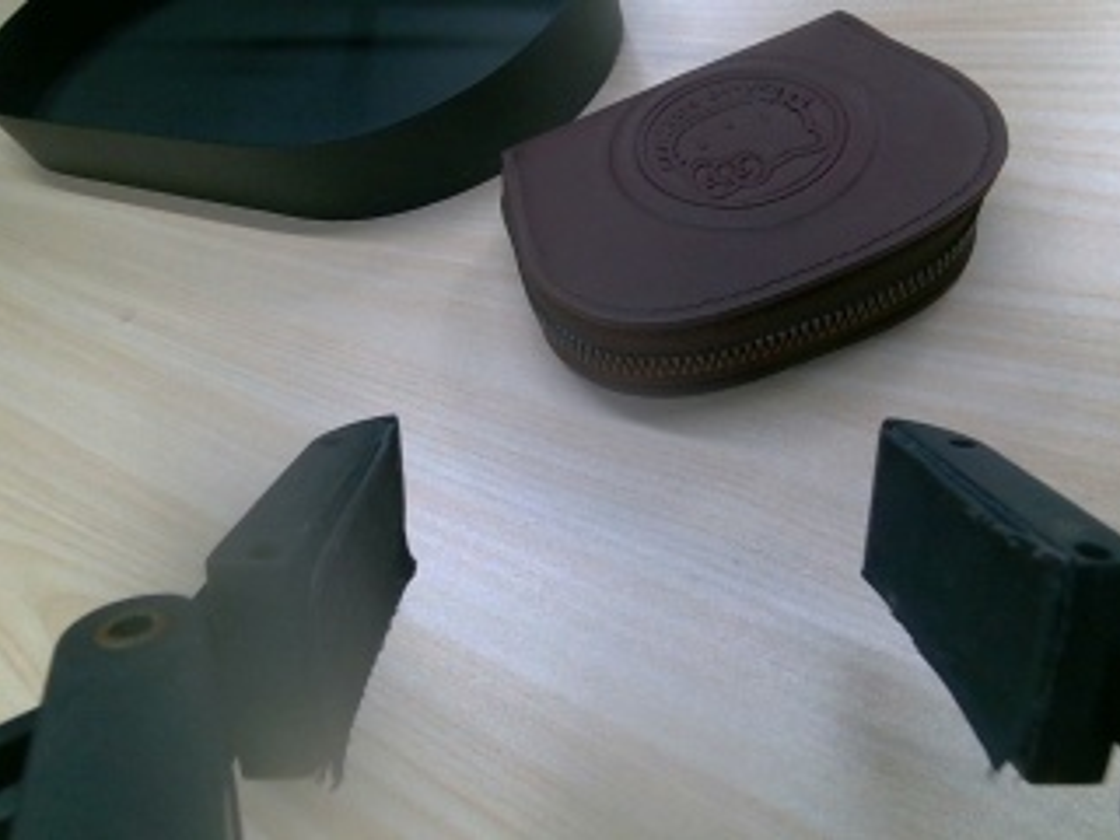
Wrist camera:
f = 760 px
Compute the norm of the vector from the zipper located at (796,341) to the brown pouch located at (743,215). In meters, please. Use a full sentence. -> The Euclidean distance from the zipper located at (796,341) to the brown pouch located at (743,215) measures 0.029 m.
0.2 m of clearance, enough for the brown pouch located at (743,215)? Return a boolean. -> True
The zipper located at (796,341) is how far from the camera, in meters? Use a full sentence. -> From the viewpoint of this photo, the zipper located at (796,341) is 0.160 m away.
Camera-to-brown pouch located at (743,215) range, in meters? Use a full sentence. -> In this image, the depth of the brown pouch located at (743,215) is roughly 0.162 m.
